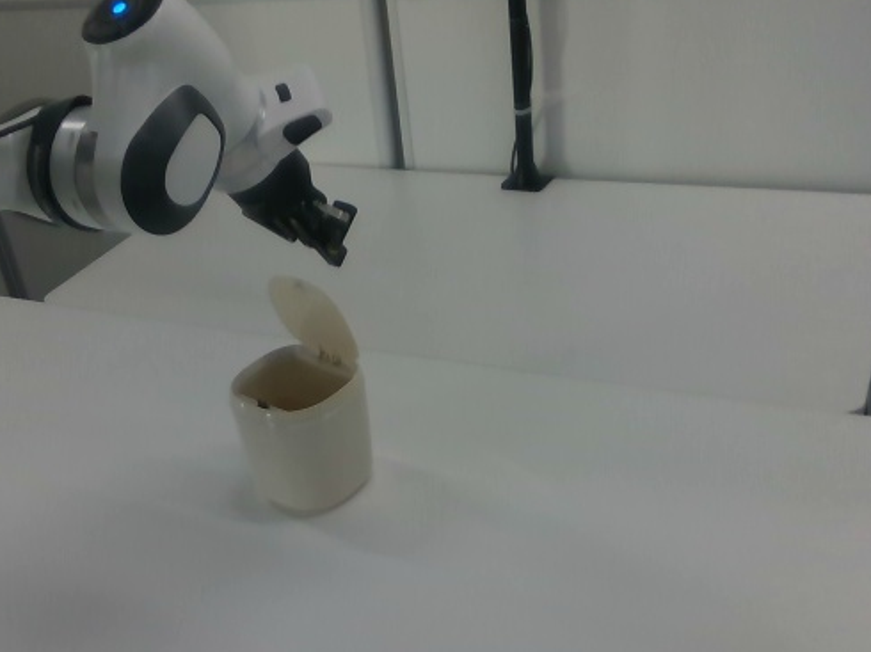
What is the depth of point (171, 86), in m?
0.80
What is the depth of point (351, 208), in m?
0.99
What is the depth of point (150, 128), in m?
0.79
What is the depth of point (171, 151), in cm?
79.2
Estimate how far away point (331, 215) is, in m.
0.99
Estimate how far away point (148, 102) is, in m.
0.79
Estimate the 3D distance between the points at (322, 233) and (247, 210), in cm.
10.4
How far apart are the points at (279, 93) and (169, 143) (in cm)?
14.8
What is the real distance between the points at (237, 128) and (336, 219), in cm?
15.0
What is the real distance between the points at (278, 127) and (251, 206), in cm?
9.2
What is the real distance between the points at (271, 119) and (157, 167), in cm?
13.9
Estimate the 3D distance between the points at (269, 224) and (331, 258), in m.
0.07
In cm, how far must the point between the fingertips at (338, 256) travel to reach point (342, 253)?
1.8
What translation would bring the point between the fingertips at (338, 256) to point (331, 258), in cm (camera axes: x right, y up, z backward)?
-0.6, -0.5, 2.0
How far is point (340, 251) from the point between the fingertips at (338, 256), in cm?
2.4
